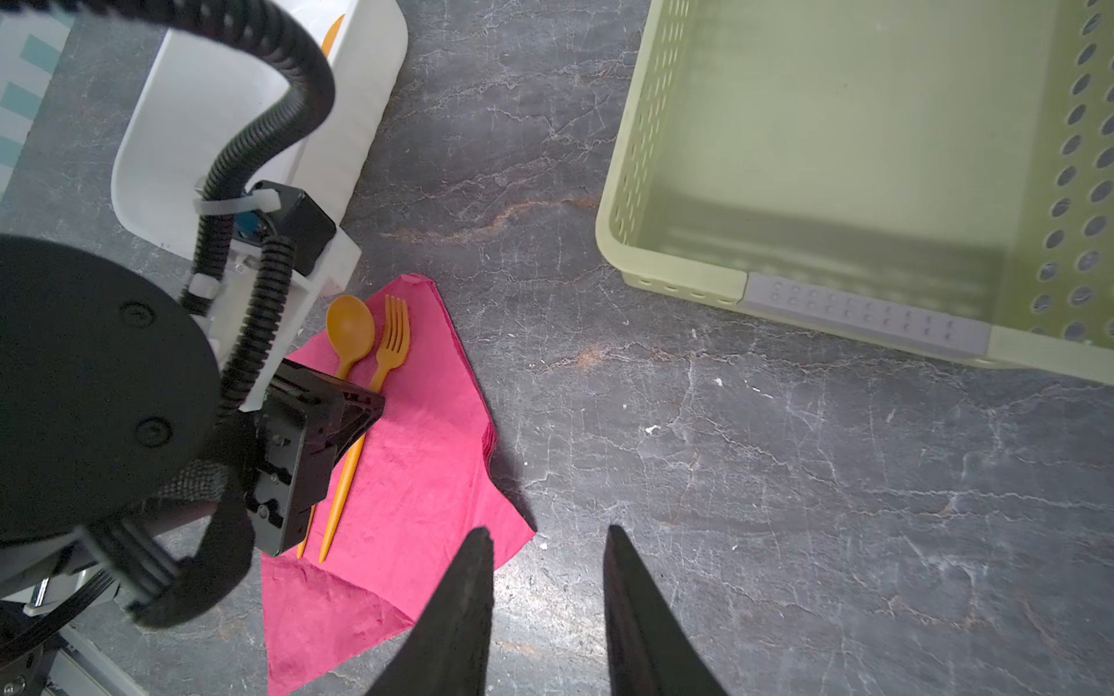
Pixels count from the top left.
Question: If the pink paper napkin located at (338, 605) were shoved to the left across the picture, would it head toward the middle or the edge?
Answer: the edge

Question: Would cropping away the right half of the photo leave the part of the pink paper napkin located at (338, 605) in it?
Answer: yes

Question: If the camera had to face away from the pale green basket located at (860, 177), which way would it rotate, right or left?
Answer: left

